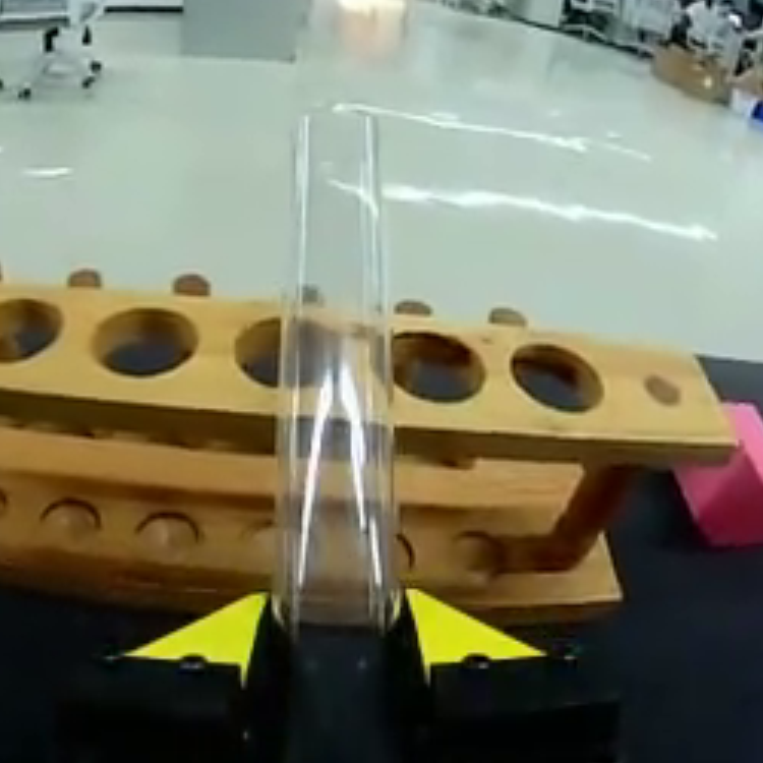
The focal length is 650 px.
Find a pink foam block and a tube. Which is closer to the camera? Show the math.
Pink foam block: pixel (749, 508), depth ≈ 19.6 cm
Tube: pixel (337, 587), depth ≈ 10.2 cm
Compare the depths: 10.2 < 19.6
Answer: tube
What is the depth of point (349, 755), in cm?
8.8
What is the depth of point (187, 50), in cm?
334.5
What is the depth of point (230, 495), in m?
0.186
